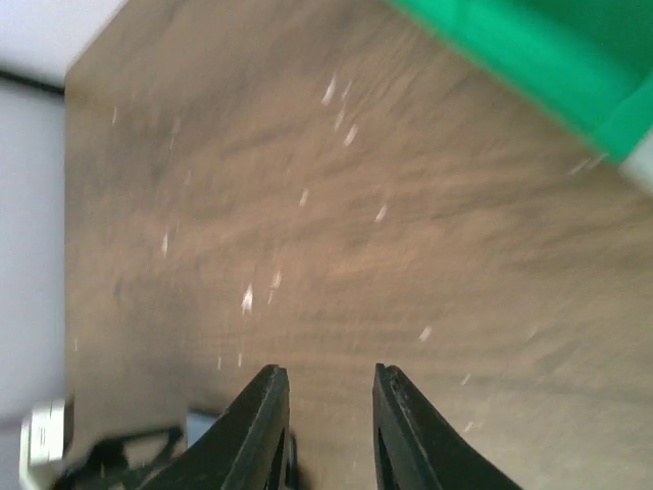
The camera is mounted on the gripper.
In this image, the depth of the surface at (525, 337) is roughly 0.22 m.
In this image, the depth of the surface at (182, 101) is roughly 0.46 m.
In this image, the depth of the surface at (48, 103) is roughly 0.76 m.
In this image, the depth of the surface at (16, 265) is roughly 0.69 m.
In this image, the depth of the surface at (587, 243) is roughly 0.20 m.
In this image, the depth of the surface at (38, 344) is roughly 0.69 m.
